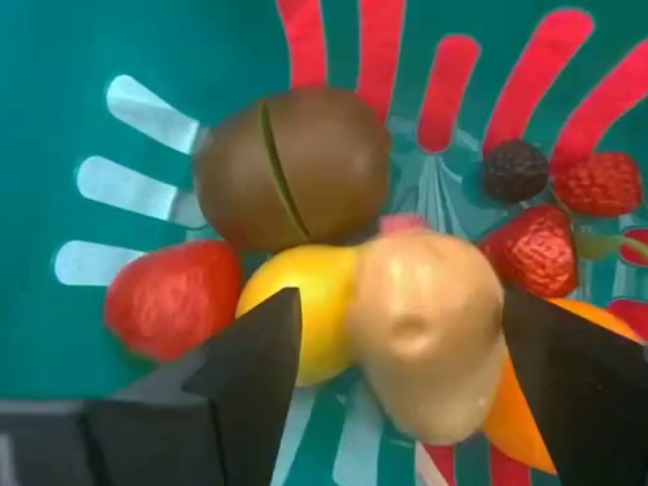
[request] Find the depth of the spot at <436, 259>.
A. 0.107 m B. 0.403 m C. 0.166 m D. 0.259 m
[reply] A
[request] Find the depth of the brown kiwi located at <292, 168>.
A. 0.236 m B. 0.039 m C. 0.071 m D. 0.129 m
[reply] D
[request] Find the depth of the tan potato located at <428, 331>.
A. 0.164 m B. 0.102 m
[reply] B
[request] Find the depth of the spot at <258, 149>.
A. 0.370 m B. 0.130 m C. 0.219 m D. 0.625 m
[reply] B
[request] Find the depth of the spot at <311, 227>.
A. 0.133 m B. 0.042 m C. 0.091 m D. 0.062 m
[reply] A
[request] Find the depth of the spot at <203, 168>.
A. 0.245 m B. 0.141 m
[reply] B
